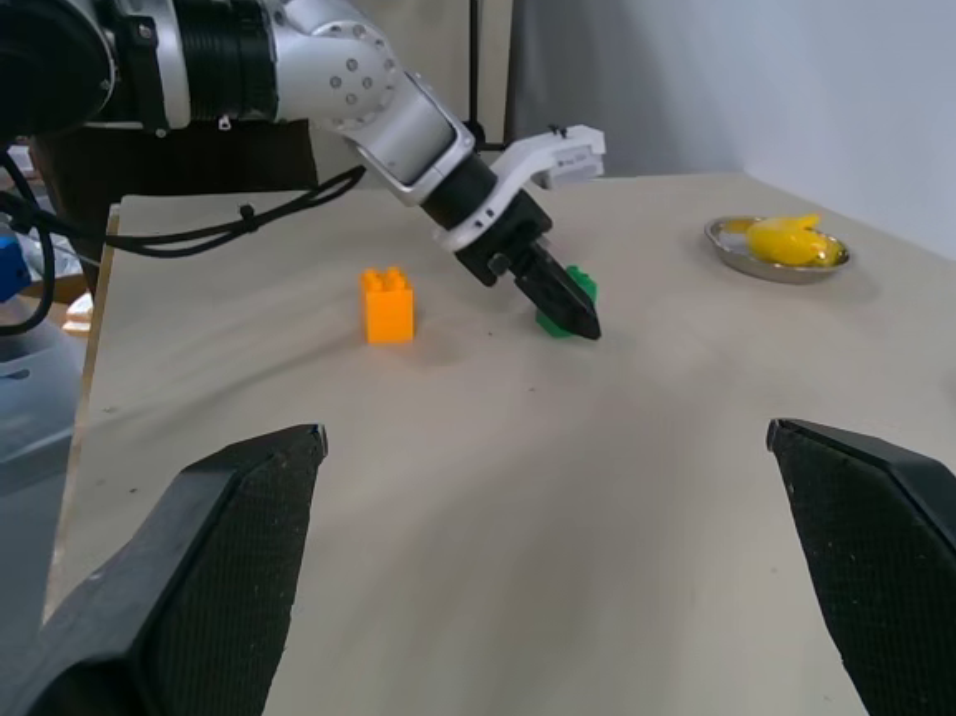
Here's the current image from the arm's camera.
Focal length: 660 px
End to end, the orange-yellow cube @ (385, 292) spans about 46 millimetres.
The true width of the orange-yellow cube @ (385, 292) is 33 millimetres.
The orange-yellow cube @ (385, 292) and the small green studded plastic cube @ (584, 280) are 135 millimetres apart.
